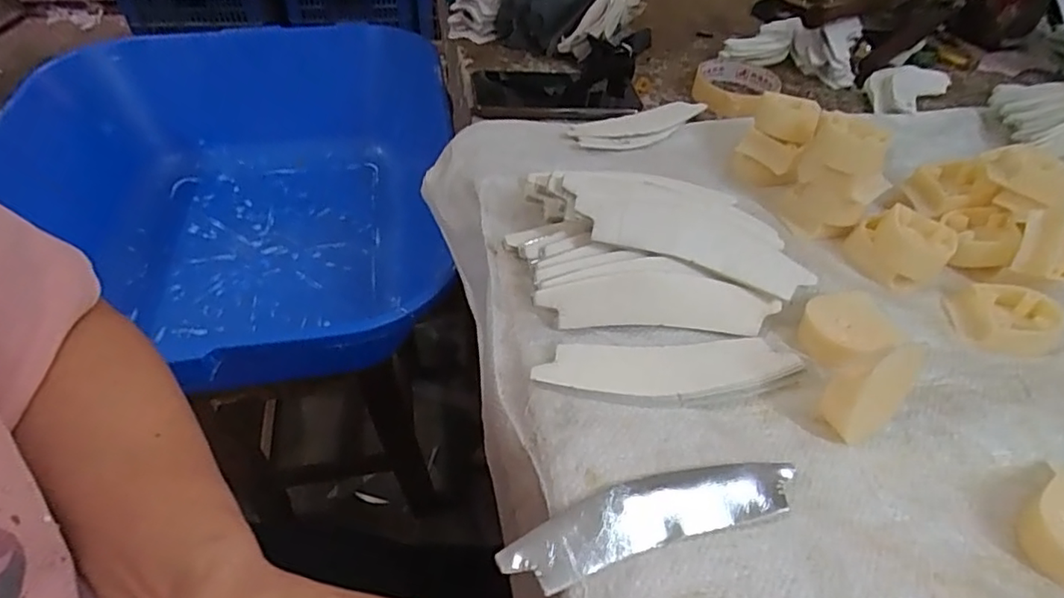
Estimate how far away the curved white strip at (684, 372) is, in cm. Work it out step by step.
Endpoints: (529, 376), (804, 365)
True span ≈ 16.5 cm
Apparent span = sqrt((804 - 529)^2 + (376 - 365)^2) = 275 px
Focal length ≈ 590 px
Distance from the camera = focal length * true span / apparent span = 590 * 16.5 / 275 = 35.4 cm
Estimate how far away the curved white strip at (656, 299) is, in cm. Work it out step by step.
Endpoints: (533, 299), (781, 308)
True span ≈ 15.8 cm
Apparent span = sqrt((781 - 533)^2 + (308 - 299)^2) = 248 px
Distance from the camera = focal length * true span / apparent span = 590 * 15.8 / 248 = 37.6 cm
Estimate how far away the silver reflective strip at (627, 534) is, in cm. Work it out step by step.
Endpoints: (499, 570), (792, 465)
True span ≈ 15.6 cm
Apparent span = sqrt((792 - 499)^2 + (570 - 465)^2) = 311 px
Distance from the camera = focal length * true span / apparent span = 590 * 15.6 / 311 = 29.6 cm
